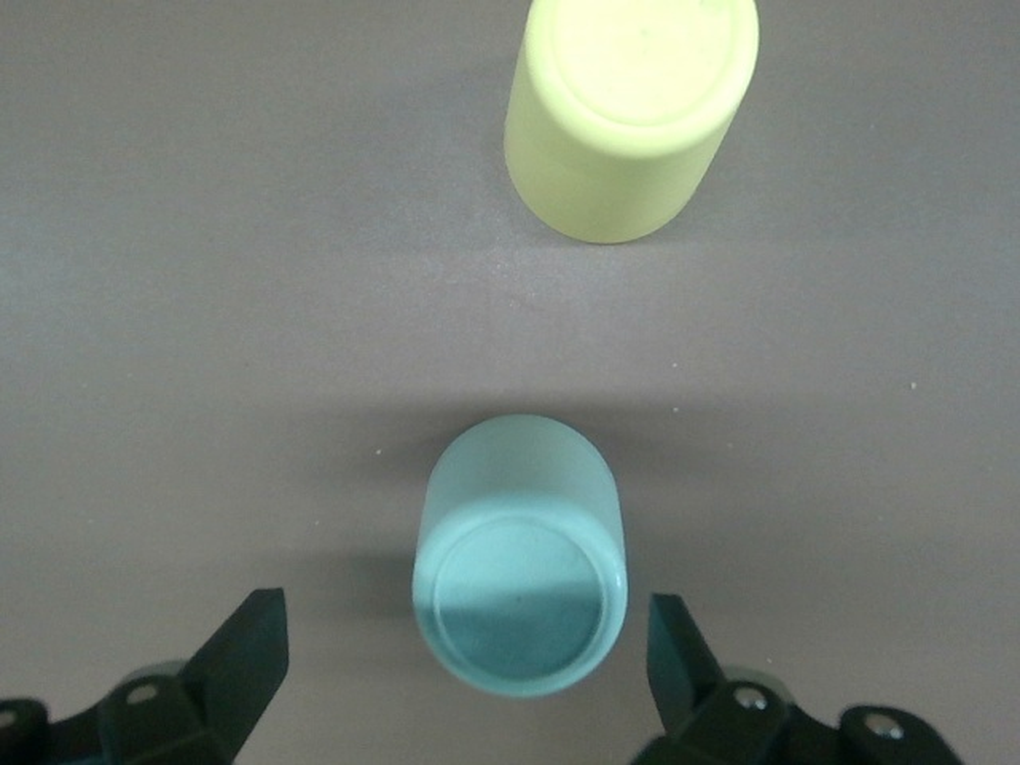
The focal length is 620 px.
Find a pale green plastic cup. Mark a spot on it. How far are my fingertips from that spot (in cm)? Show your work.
Where the fingertips would meet: pixel (473, 609), depth ≈ 16.4 cm
Pale green plastic cup: pixel (518, 564), depth ≈ 15.6 cm
Ahead = object depth - fingertip depth = 15.6 - 16.4 = -0.8 cm
Right of the fingertips ≈ 1.2 cm
Down from the fingertips ≈ -1.4 cm
Total distance = sqrt(ahead^2 + right^2 + down^2) = sqrt((-0.8)^2 + 1.2^2 + (-1.4)^2) = 2.0 cm
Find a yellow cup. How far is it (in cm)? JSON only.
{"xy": [628, 91], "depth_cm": 14.7}
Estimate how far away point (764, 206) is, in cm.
22.6
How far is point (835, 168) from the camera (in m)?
0.22
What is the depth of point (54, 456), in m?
0.24
